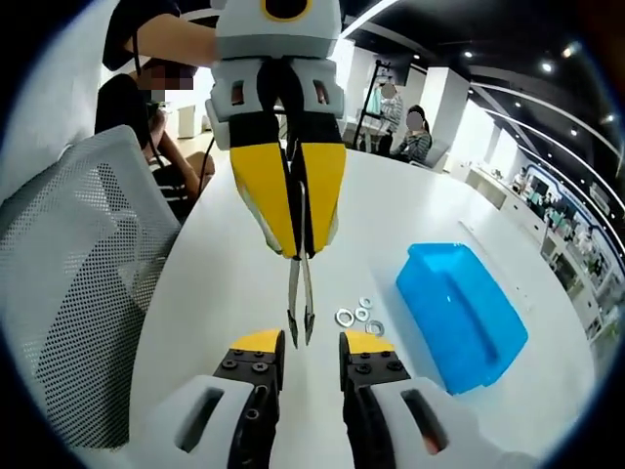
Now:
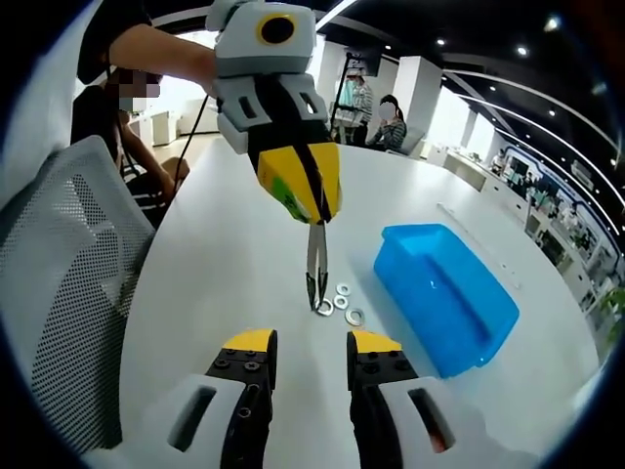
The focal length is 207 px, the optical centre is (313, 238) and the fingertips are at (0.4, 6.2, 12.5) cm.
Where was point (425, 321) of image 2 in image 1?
[439, 338]
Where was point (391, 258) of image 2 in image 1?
[413, 274]
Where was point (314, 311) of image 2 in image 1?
[335, 321]
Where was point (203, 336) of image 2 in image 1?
[218, 339]
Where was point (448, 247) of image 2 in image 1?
[467, 266]
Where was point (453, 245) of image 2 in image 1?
[471, 264]
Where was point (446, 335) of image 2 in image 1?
[458, 353]
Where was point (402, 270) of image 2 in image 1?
[422, 286]
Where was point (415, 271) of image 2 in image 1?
[434, 288]
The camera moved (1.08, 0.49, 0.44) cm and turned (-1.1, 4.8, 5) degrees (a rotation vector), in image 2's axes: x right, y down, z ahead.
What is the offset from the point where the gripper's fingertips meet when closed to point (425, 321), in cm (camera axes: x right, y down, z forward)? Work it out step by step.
Match in image 1: (439, 338)
Lens distortion: too large to triangulate
Depth ≈ 15.6 cm
Right of the camera ≈ 10.1 cm
Down from the camera ≈ 7.5 cm
Offset = (right, down, depth) - fingertips = (10.1, 7.5, 15.6) - (0.4, 6.2, 12.5) = (9.7, 1.3, 3.1) cm
Between the fingers? no
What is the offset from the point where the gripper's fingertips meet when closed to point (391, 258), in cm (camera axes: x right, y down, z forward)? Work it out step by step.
Match in image 1: (413, 274)
Lens distortion: small
With the camera's turn undone = (413, 274) rotated by (1.1, -4.8, -5) degrees = (395, 261)
Parallax in x = 395 - 391 = 4 px, too small to triangulate
Depth ≈ 19.7 cm
Right of the camera ≈ 7.8 cm
Down from the camera ≈ 2.0 cm
Offset = (right, down, depth) - fingertips = (7.8, 2.0, 19.7) - (0.4, 6.2, 12.5) = (7.4, -4.2, 7.2) cm
Between the fingers? no
